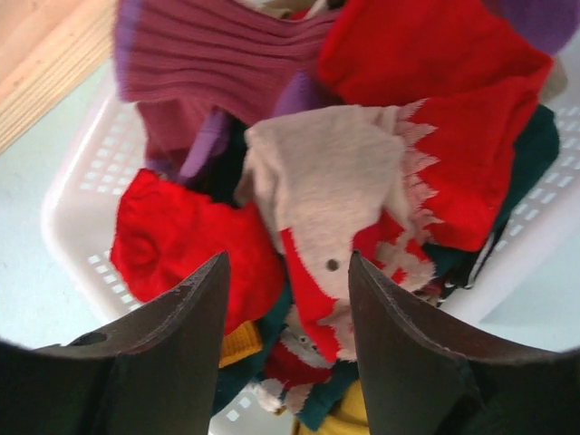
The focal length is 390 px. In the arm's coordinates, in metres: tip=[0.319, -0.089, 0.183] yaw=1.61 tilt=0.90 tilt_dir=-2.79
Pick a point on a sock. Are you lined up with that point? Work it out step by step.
Sock: at (175, 228)
Where the gripper would land, going straight down: (321, 248)
Error right in the image ≈ -0.093 m
Error up in the image ≈ 0.006 m
Image right, in the arm's axes = (cos(yaw), sin(yaw)) = (cos(1.61), sin(1.61)) = (-0.039, 0.999)
Image up, in the arm's axes = (-sin(yaw), cos(yaw)) = (-0.999, -0.039)
Move = error right × image right + error up × image up = -0.093 × (-0.039, 0.999) + 0.006 × (-0.999, -0.039) = (-0.002, -0.093) m
Goal = tip + move = (0.319, -0.089) + (-0.002, -0.093) = (0.317, -0.182) m
Length of the move = √((-0.002)² + (-0.093)²) = 0.093 m
Lined up (within 0.02 m)? 0.093 ≥ 0.02, so no
